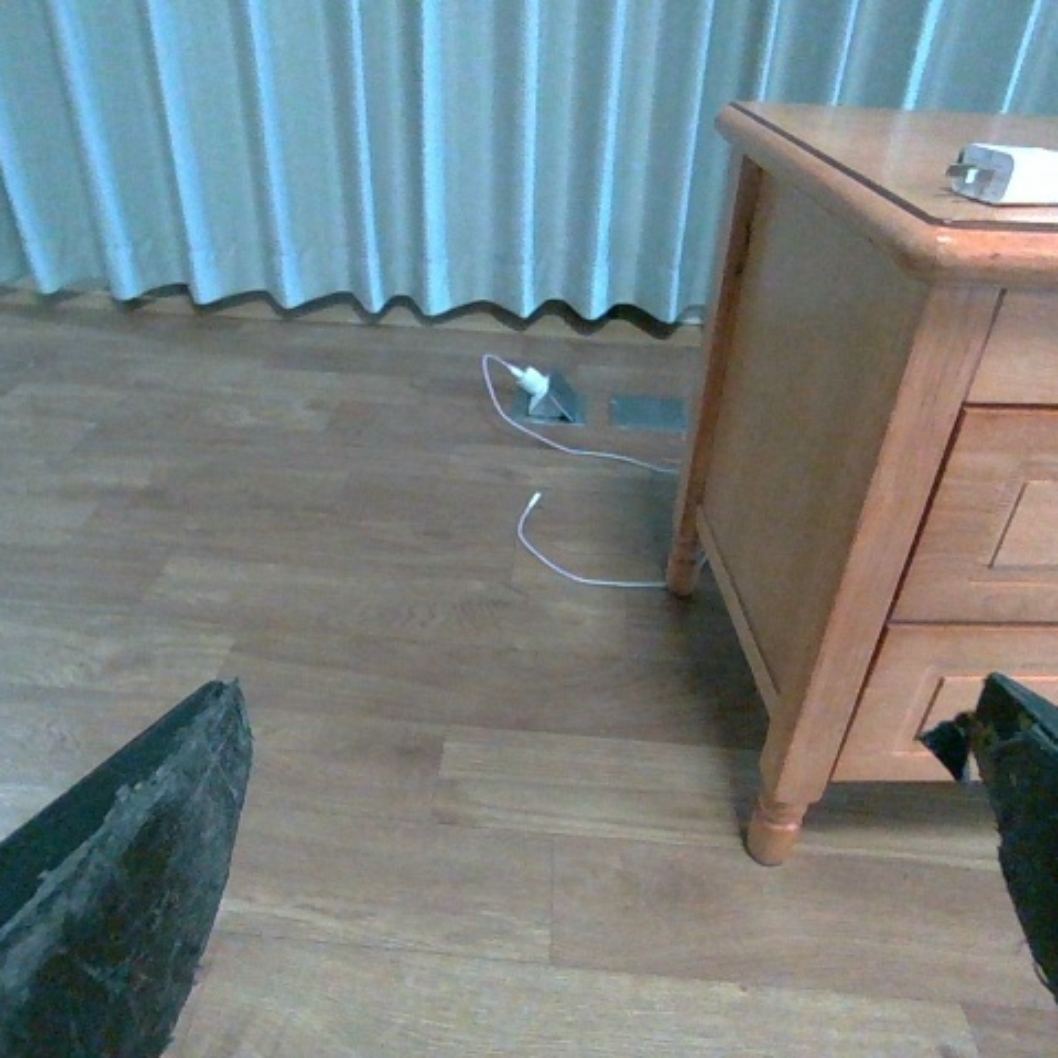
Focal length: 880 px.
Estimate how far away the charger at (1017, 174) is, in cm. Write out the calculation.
True size ≈ 2.7 cm
Opposite edges: (1017, 146), (1017, 203)
Apparent size = 203 − 146 = 57 px
Depth = focal length × true size ÷ apparent size = 880 × 2.7 ÷ 57 = 41.7 cm
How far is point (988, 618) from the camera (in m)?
0.553
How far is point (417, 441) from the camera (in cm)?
131.4
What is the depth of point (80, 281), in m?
1.734
